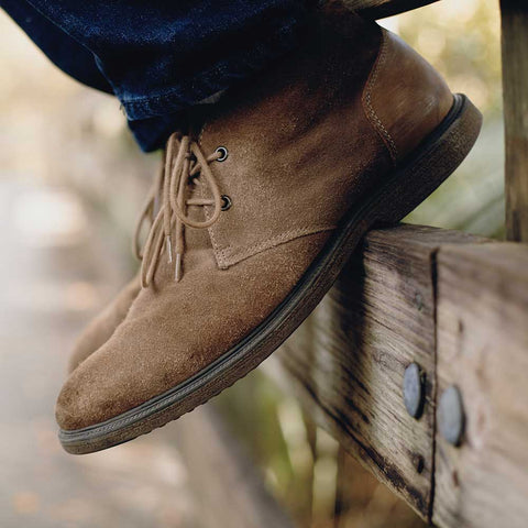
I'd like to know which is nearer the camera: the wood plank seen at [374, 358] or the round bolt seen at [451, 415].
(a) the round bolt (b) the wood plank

a

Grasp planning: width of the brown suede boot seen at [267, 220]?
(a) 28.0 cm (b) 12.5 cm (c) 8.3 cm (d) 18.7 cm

b

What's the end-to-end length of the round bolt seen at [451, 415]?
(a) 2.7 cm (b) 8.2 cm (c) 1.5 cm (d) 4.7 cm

a

